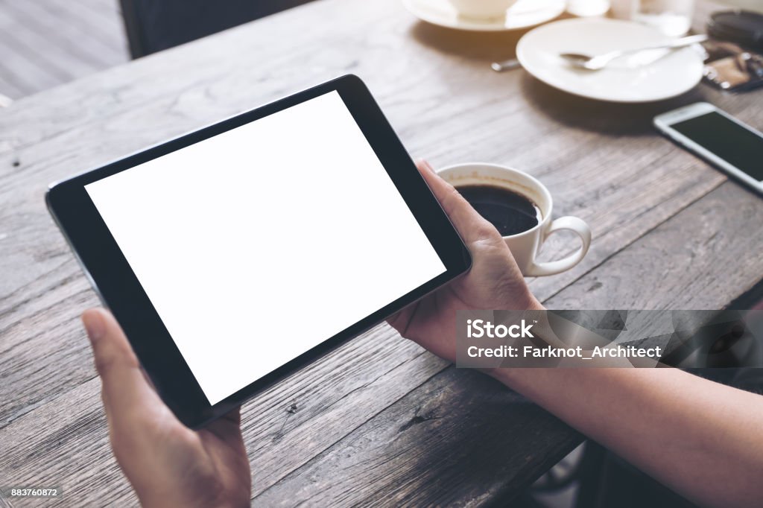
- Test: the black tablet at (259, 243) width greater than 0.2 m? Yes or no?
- No
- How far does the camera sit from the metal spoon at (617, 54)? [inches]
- 28.4 in
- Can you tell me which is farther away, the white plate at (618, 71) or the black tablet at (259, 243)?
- The white plate
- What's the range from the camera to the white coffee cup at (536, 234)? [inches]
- 18.9 in
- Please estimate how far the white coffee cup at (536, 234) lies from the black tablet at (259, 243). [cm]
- 16.7 cm
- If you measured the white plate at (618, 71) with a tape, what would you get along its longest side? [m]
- 0.169 m
